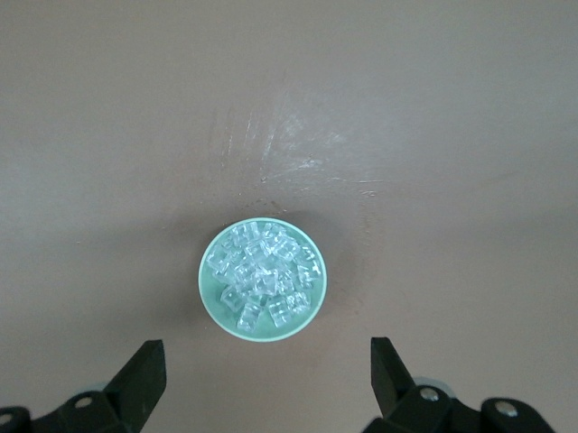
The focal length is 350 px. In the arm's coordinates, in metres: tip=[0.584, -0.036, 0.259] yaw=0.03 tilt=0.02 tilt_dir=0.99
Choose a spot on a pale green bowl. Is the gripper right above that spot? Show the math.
Pale green bowl: at (265, 333)
Where the gripper would land: (276, 254)
Offset right in the picture ≈ -0.014 m
Offset up in the picture ≈ -0.088 m
Picture right, in the arm's axes = (cos(yaw), sin(yaw)) = (cos(0.03), sin(0.03)) = (1.000, 0.030)
Picture up, in the arm's axes = (-sin(yaw), cos(yaw)) = (-0.030, 1.000)
Move = offset right * picture right + offset up * picture up = -0.014 * (1.000, 0.030) + (-0.088) * (-0.030, 1.000) = (-0.011, -0.088) m
New position = tip + move = (0.584, -0.036) + (-0.011, -0.088) = (0.573, -0.124) m
Distance to move = sqrt((-0.011)^2 + (-0.088)^2) = 0.089 m
Lined up (within 0.02 m)? 0.089 >= 0.02, so no
